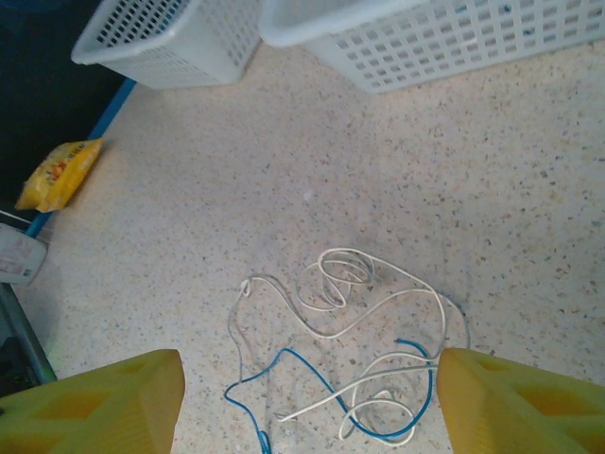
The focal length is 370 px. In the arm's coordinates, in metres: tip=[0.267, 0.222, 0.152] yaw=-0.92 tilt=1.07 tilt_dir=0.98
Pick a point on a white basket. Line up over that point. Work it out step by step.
White basket: pixel (388, 44)
Where the gripper would land: (435, 405)
Error right in the image ≈ 0.021 m (measured in the arm's xy plane; from this camera angle, the point appears left of the landing spot)
Error up in the image ≈ 0.205 m
Image right, in the arm's axes = (cos(yaw), sin(yaw)) = (cos(-0.92), sin(-0.92)) = (0.606, -0.796)
Image up, in the arm's axes = (-sin(yaw), cos(yaw)) = (0.796, 0.606)
Move = error right × image right + error up × image up = 0.021 × (0.606, -0.796) + 0.205 × (0.796, 0.606) = (0.176, 0.108) m
Goal = tip + move = (0.267, 0.222) + (0.176, 0.108) = (0.443, 0.330) m
Distance to move = √(0.176² + 0.108²) = 0.206 m
Lined up before the move (within 0.02 m)? 0.206 ≥ 0.02, so no
